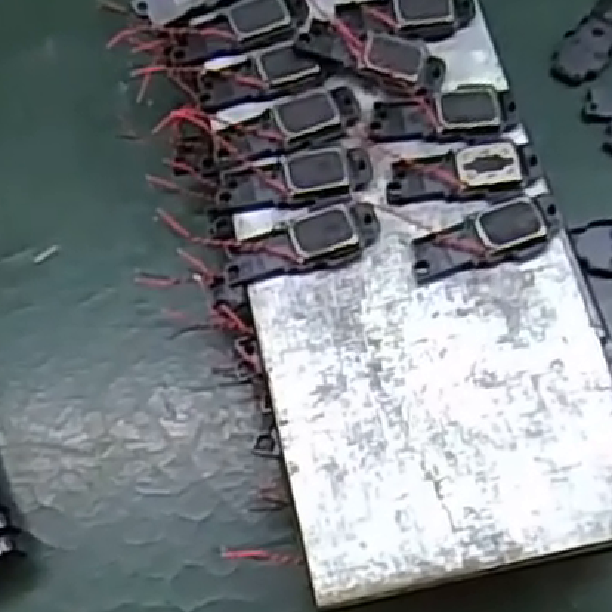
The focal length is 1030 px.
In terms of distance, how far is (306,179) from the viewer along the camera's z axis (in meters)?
0.262

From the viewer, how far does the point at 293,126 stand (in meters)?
0.270

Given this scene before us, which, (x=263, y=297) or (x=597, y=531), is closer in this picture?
(x=597, y=531)

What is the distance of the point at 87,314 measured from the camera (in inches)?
11.66

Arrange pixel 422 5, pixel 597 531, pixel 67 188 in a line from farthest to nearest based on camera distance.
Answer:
pixel 67 188, pixel 422 5, pixel 597 531

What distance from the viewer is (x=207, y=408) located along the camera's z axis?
0.931ft

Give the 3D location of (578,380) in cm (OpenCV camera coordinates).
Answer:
(6.4, 1.8, 24.2)

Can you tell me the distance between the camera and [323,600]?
0.223 metres

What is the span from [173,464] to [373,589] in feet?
0.247

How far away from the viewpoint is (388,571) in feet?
0.739

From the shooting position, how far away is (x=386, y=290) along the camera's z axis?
10.02 inches

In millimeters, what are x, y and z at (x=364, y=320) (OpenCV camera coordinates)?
(14, 3, 252)

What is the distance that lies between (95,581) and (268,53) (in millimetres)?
146

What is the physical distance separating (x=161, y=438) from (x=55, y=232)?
0.240ft

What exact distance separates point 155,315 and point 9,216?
0.056m

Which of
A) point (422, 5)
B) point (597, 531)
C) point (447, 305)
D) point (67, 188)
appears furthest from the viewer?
point (67, 188)

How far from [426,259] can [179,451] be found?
85 mm

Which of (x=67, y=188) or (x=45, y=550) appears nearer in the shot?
(x=45, y=550)

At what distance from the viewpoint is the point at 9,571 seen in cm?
26.3

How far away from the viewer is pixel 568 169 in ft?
1.021

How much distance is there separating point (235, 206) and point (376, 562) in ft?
0.316

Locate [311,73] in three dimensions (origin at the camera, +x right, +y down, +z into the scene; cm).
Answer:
(0.1, -6.2, 27.8)

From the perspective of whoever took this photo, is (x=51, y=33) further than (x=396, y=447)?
Yes
